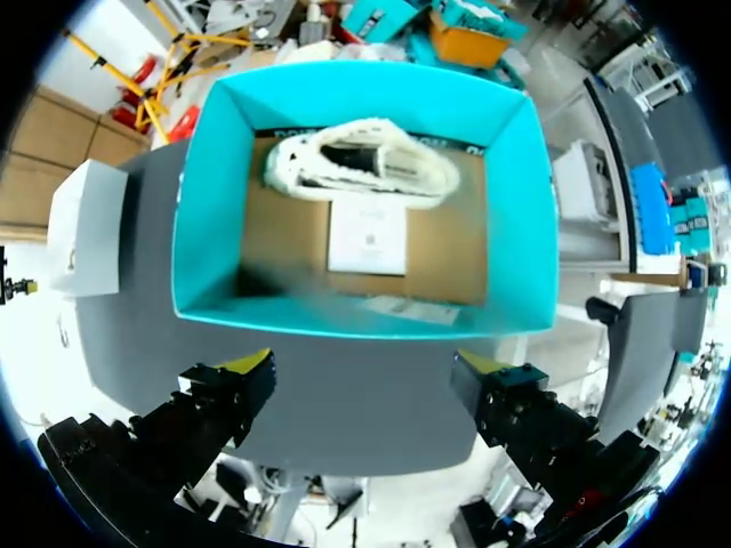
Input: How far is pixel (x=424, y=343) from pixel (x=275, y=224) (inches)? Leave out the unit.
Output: 11.3
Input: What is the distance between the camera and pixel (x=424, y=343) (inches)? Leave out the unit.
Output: 13.8
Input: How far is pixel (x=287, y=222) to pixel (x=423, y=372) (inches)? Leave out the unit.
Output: 12.3
